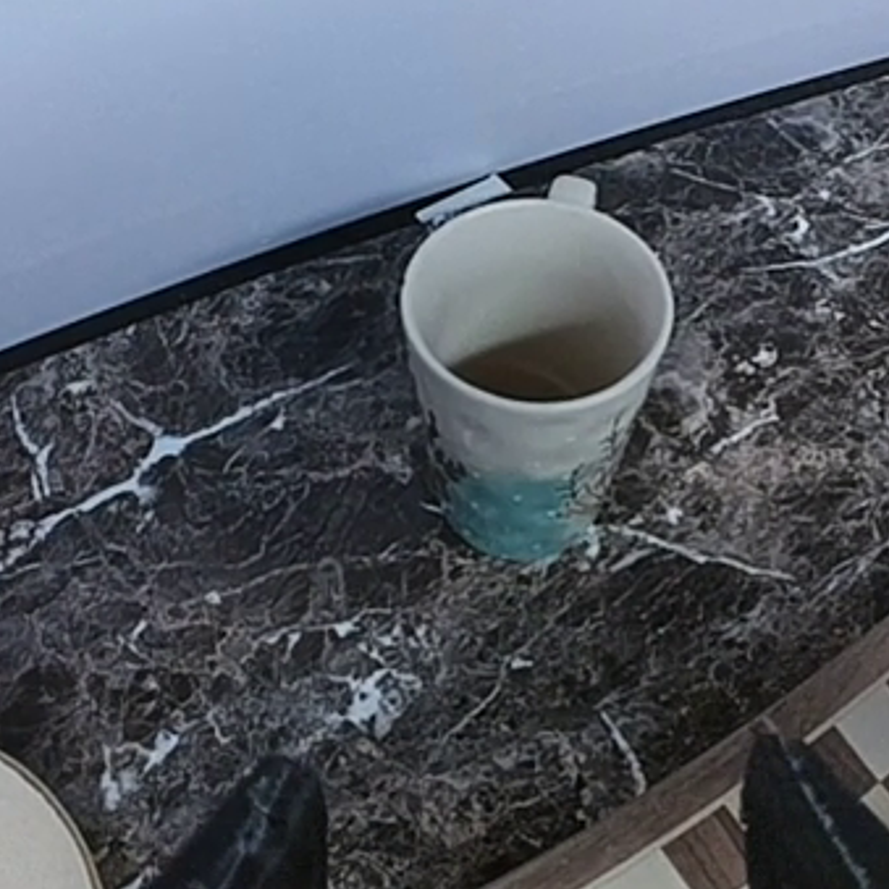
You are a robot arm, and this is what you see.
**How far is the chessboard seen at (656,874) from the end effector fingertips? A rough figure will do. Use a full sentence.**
Distance from the claw tips to the chessboard seen at (656,874) is estimated at 0.24 m.

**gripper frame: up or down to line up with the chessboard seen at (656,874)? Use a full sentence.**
For pointing at the chessboard seen at (656,874), the required vertical shift in the gripper frame is down.

